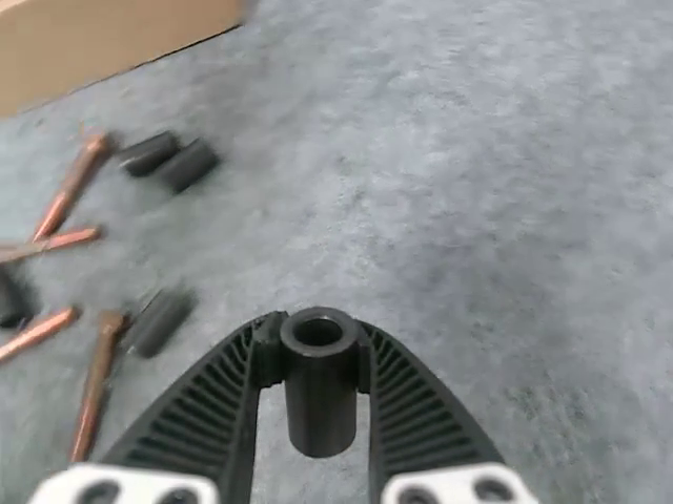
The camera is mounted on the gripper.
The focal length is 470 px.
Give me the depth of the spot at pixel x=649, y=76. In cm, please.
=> ~25.6 cm
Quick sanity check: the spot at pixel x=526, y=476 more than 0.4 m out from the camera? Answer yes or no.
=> no
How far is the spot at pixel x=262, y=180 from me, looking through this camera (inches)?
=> ~10.7 in
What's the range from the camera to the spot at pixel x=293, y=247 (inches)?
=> ~10.0 in
